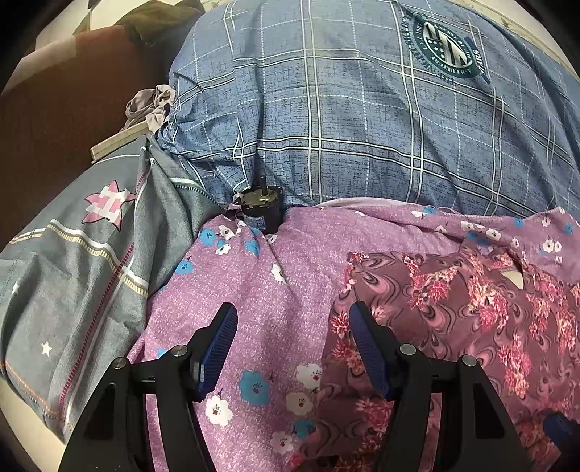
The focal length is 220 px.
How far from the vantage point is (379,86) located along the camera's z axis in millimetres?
235

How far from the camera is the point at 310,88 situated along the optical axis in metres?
0.268

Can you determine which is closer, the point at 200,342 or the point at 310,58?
the point at 200,342

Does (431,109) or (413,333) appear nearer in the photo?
(413,333)

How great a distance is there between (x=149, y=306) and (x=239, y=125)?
27.6 centimetres

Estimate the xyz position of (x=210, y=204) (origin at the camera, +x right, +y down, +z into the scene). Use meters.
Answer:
(-0.115, -0.060, 0.299)

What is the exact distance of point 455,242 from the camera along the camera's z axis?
0.236m

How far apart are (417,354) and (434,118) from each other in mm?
311

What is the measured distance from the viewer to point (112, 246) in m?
0.203

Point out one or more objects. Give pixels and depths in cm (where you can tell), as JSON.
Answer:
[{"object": "crumpled rag", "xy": [150, 107], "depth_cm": 39.0}, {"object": "star-print bedding", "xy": [73, 272]}, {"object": "patterned garment", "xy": [453, 327], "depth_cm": 13.9}, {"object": "checked pillow", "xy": [363, 127], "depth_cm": 26.2}, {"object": "flowered cloth", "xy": [254, 291], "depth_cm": 20.6}]

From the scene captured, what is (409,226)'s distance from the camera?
0.255 metres

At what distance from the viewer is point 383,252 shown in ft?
0.698

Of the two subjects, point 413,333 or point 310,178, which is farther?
point 310,178

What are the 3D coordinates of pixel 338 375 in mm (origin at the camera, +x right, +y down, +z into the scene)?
(34, 91, 140)

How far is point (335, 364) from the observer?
0.149 m

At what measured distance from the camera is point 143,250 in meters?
0.216

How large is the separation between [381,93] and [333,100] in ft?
0.228

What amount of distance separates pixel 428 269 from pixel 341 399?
0.464 ft
